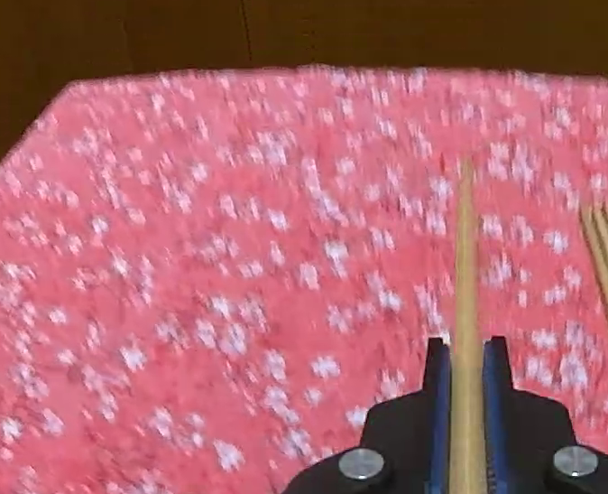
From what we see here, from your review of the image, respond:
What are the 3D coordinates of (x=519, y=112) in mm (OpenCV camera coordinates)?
(138, -89, 336)

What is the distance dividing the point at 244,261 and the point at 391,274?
2.92 inches

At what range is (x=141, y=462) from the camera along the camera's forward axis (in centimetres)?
20.9

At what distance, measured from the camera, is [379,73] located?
387mm

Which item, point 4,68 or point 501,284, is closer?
point 501,284

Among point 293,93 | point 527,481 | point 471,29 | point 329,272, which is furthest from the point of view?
point 471,29

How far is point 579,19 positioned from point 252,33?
34.11 inches

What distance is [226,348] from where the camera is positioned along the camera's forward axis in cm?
24.3

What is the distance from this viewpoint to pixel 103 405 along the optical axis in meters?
0.23

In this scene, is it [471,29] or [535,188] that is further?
[471,29]

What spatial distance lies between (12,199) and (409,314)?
283 mm

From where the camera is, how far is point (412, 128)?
1.098ft

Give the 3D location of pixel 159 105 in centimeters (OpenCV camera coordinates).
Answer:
(-11.3, -10.2, 40.0)

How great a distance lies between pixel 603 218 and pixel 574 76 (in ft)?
4.24

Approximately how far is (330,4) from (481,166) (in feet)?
3.83

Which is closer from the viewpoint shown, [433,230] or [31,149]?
[433,230]

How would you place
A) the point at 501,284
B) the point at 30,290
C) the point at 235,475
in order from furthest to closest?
the point at 30,290, the point at 501,284, the point at 235,475

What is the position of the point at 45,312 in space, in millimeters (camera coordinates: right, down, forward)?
(-141, 35, 273)

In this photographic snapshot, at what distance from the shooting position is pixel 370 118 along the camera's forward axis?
1.144 feet

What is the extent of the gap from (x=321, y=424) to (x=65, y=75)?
1693 millimetres

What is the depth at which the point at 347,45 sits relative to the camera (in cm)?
139.6

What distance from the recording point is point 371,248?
10.69 inches

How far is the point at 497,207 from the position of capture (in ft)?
0.91
